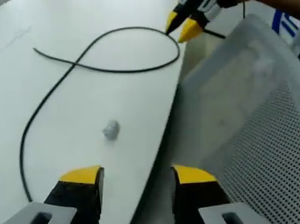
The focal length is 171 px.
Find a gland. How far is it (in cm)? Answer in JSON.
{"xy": [111, 130], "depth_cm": 30.2}
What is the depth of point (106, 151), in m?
0.277
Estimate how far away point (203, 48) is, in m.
1.777
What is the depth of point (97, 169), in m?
0.095
